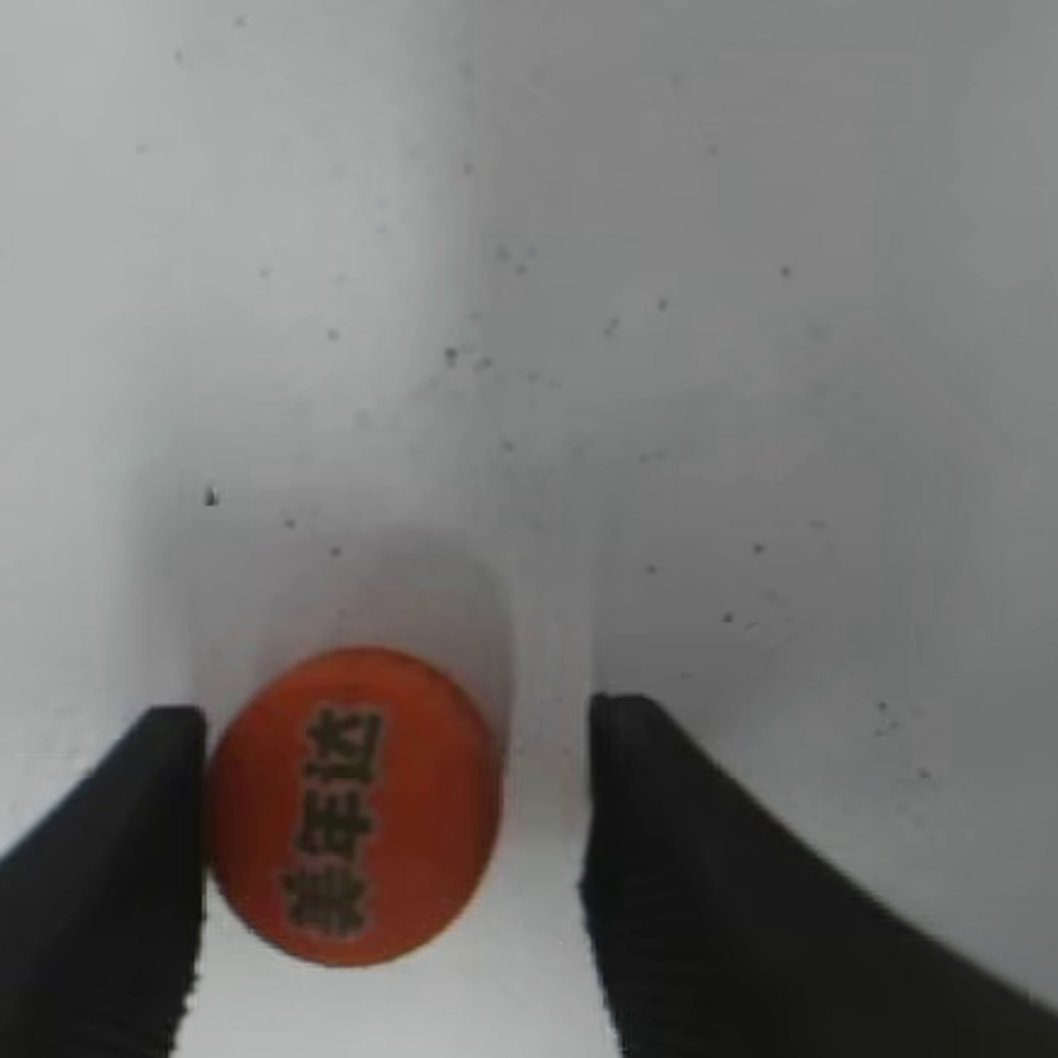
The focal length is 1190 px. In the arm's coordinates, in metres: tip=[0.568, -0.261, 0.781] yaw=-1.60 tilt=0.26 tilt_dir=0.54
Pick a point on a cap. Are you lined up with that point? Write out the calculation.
Cap: pixel (353, 801)
Going straight down, the gripper lands at: (400, 791)
Gap right in the picture ~ -0.003 m
Gap up in the picture ~ 0.004 m
Picture right, in the arm's axes = (cos(yaw), sin(yaw)) = (cos(-1.60), sin(-1.60)) = (-0.029, -1.000)
Picture up, in the arm's axes = (-sin(yaw), cos(yaw)) = (1.000, -0.029)
Move = gap right * picture right + gap up * picture up = -0.003 * (-0.029, -1.000) + 0.004 * (1.000, -0.029) = (0.004, 0.003) m
Target = tip + move = (0.568, -0.261) + (0.004, 0.003) = (0.572, -0.258) m
Distance to move = sqrt(0.004**2 + 0.003**2) = 0.005 m
Lined up (within 0.02 m)? 0.005 < 0.02, so yes
